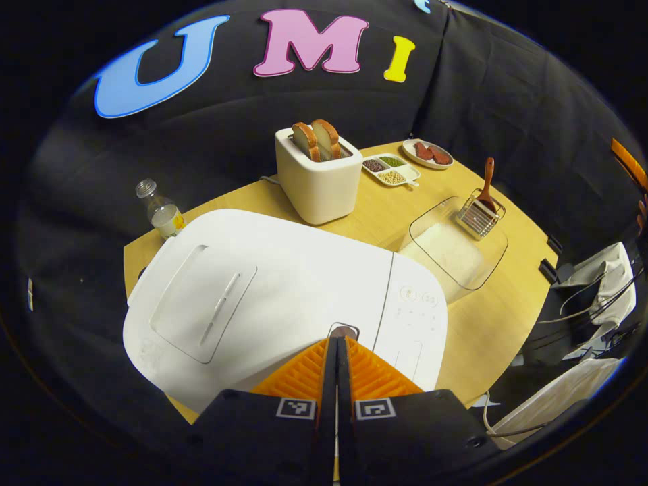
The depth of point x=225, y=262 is 19 centimeters.
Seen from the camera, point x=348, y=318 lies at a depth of 16 centimeters.
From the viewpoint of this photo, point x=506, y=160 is 83 centimeters away.
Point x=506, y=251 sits 46 centimeters from the camera.
